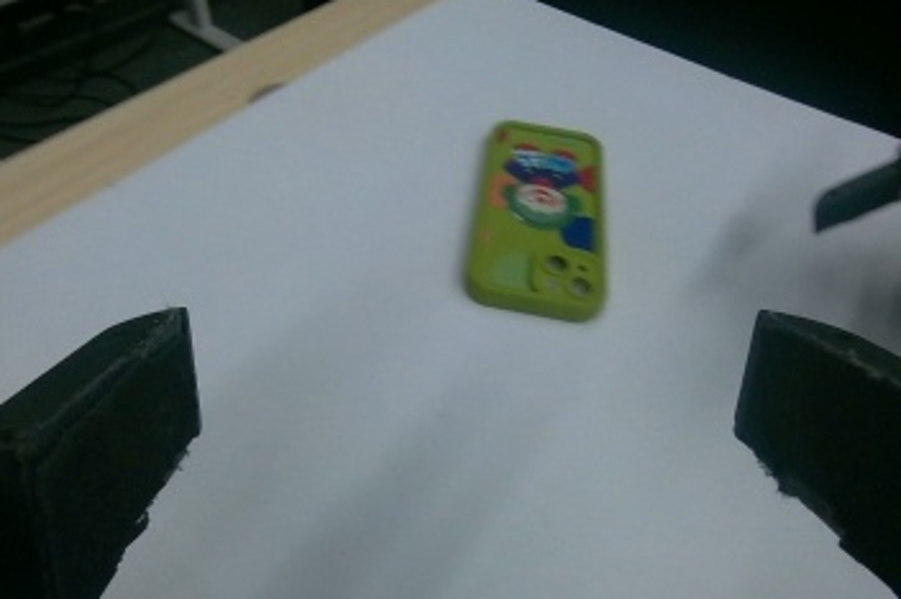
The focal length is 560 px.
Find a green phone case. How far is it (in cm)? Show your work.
Position in the image: (536, 267)
Opposite edges: (478, 210), (602, 230)
Apparent size = sqrt((602 - 478)^2 + (230 - 210)^2) = 126 px
Physical size ≈ 7.2 cm
Distance = focal length * physical size / apparent size = 560 * 7.2 / 126 = 32.0 cm
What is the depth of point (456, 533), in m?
0.222
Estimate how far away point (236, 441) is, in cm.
23.9
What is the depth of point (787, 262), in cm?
32.5
